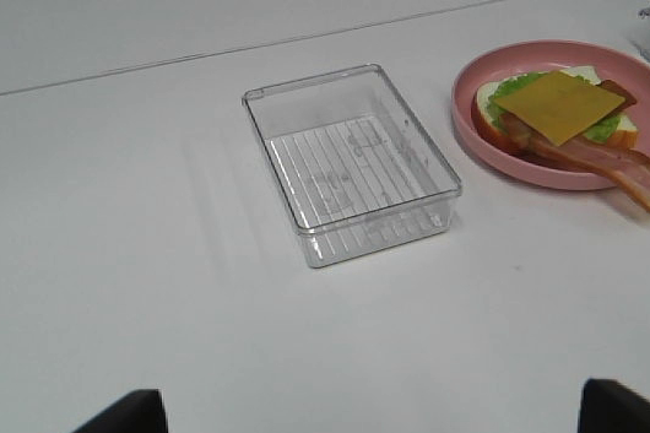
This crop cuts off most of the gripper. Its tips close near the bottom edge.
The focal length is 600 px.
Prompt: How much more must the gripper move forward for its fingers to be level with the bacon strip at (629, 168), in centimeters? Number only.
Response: 38.4

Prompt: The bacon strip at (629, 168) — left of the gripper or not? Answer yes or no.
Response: No.

